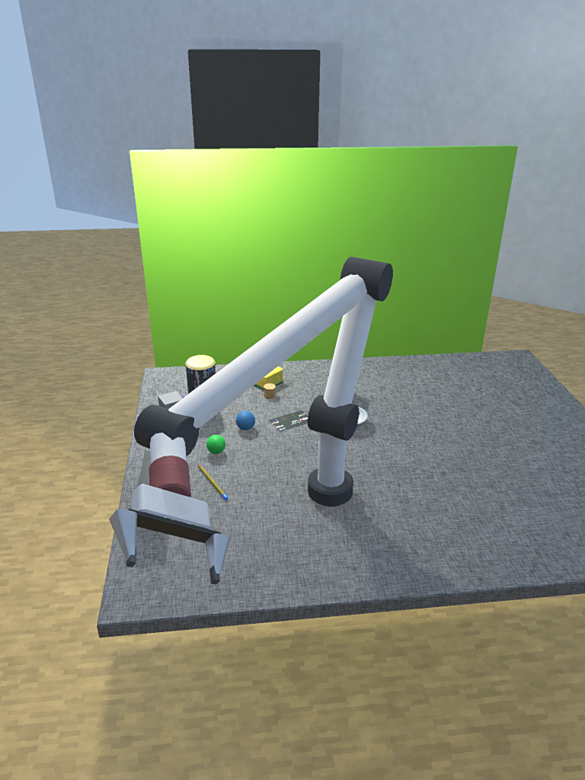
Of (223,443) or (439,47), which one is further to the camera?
(439,47)

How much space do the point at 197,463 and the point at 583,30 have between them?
348.3 centimetres

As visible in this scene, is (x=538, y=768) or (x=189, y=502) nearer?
(x=189, y=502)

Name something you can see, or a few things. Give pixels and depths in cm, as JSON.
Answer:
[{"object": "pen", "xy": [213, 482], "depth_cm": 121.0}]

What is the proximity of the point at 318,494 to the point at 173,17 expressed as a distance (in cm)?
470.1

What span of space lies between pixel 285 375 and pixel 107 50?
470.0cm

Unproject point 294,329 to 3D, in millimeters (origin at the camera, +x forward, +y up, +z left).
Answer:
(998, 97, -3)

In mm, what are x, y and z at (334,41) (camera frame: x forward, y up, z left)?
(4125, 2297, -279)

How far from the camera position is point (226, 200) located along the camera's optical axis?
173.3 centimetres

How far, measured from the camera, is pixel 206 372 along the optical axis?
4.523 ft

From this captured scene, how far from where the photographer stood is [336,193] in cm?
175.8

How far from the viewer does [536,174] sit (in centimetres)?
383.3

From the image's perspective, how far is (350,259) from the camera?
107.0cm

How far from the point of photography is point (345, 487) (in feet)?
3.788

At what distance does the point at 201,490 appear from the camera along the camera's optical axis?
3.934 feet

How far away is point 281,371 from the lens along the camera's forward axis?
5.048 ft

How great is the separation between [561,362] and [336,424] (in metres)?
2.778

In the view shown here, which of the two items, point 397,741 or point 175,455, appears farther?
point 397,741
